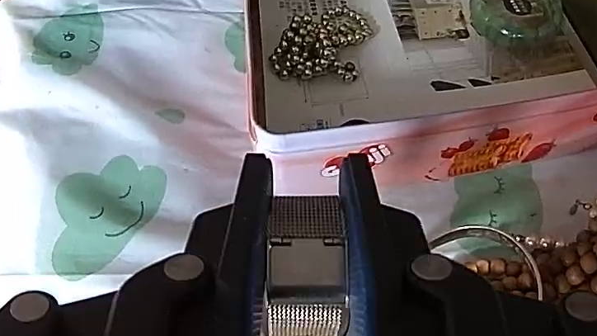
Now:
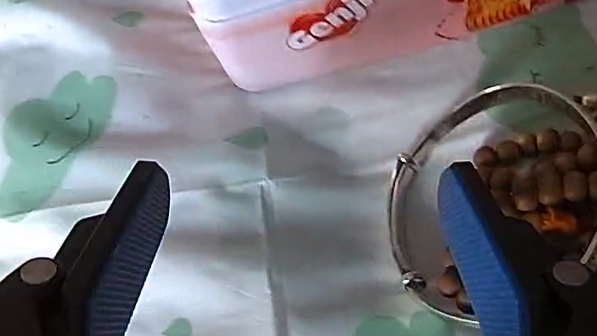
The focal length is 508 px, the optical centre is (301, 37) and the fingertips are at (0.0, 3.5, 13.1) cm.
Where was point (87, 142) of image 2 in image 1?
[142, 222]
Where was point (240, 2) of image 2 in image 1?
[296, 143]
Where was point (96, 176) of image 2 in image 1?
[153, 250]
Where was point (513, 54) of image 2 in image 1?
[479, 198]
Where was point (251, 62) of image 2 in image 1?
[291, 181]
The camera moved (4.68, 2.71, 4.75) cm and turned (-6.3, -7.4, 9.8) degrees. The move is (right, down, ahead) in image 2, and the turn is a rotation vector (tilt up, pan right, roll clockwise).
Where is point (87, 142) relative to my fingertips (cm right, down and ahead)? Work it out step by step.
Same point in image 1: (142, 222)
Lens distortion: significant, but it mostly cancels in the depth
Corrected for the turn = (142, 222) rotated by (6.3, 7.4, -9.8) degrees = (242, 174)
Shift in x = 242 - 87 = 155 px
Pixels from centre = 242 - 301 = -59 px
Depth = (focal length * move right - pixels from centre * move ahead) / shift = (508 * 4.68 - (-59) * 4.75) / 155 = (2377.44 - (-280.25)) / 155 = 2657.69 / 155 = 17.1 cm
Right of the camera ≈ -7.8 cm
Down from the camera ≈ 3.8 cm
Offset = (right, down, depth) - fingertips = (-7.8, 3.8, 17.1) - (0.0, 3.5, 13.1) = (-7.8, 0.3, 4.0) cm
Would the fingertips close on that exact spot? no
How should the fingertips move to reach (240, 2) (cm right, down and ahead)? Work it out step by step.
Same point in image 1: (296, 143)
Lens distortion: small
Corrected for the turn = (296, 143) rotated by (6.3, 7.4, -9.8) degrees = (374, 80)
Shift in x = 374 - 240 = 134 px
Pixels from centre = 374 - 301 = 73 px
Depth = (focal length * move right - pixels from centre * move ahead) / shift = (508 * 4.68 - 73 * 4.75) / 134 = (2377.44 - 346.75) / 134 = 2030.69 / 134 = 15.2 cm
Right of the camera = (x - centre x) * depth / focal length = (240 - 301) * 15.2 / 508 = -1.8 cm
Down from the camera = (y - centre y) * depth / focal length = (2 - 37) * 15.2 / 508 = -1.0 cm
Offset = (right, down, depth) - fingertips = (-1.8, -1.0, 15.2) - (0.0, 3.5, 13.1) = (-1.8, -4.5, 2.1) cm
Would the fingertips close on that exact spot? no
